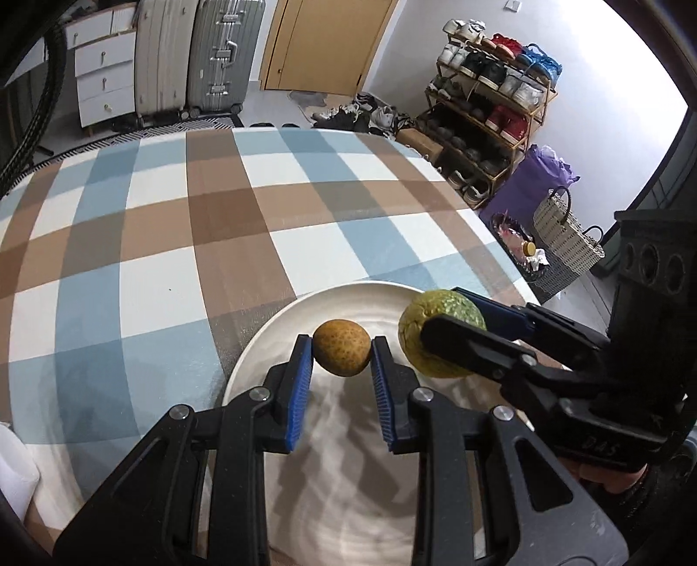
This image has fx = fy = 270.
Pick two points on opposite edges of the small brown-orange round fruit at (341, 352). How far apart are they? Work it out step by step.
Actual size ≈ 2.7 cm
Edge pixels: (341, 319), (341, 377)
Apparent size = 377 - 319 = 58 px
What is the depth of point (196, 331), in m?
0.152
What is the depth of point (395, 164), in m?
0.374
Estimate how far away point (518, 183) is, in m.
1.054
